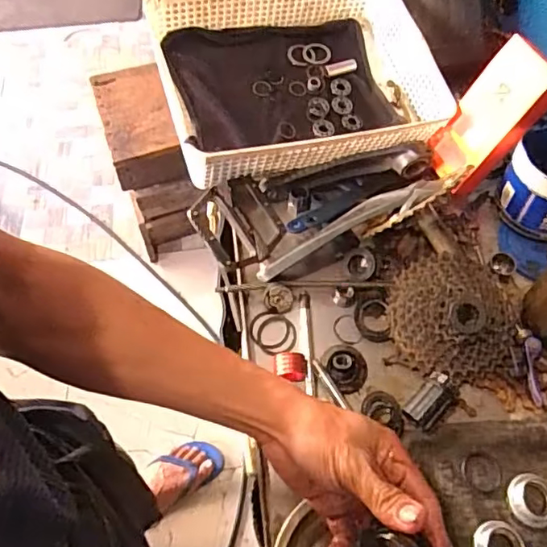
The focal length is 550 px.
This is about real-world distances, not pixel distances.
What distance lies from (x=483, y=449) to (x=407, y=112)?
422mm

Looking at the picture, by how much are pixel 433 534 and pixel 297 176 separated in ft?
1.303

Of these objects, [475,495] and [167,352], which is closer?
[167,352]

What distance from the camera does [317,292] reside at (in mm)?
619

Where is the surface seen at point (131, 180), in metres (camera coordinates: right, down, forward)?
(-0.345, -0.239, 1.363)

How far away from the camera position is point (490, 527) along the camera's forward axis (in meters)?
0.512

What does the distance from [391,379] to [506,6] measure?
21.84 inches

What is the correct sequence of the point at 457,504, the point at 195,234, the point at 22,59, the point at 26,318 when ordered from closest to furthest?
1. the point at 26,318
2. the point at 457,504
3. the point at 195,234
4. the point at 22,59

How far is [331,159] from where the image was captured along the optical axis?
64.0 centimetres

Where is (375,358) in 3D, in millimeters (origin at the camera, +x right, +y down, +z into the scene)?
(109, 83, 587)

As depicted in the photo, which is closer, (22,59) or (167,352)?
(167,352)

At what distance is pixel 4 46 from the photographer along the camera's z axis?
1.975 m

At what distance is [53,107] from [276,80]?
4.587ft

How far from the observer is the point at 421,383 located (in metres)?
0.570

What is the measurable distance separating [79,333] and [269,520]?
24.6 cm

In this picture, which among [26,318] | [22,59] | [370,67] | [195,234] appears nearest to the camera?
[26,318]

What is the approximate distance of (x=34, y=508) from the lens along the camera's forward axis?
33.5 centimetres

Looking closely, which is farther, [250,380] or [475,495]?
[475,495]

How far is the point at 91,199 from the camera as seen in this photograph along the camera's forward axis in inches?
67.57

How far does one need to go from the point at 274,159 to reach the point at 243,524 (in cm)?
97.1

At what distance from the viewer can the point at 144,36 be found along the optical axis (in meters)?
1.962

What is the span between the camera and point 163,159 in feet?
4.362

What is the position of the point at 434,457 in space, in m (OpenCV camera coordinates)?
(0.155, 0.169, 0.540)
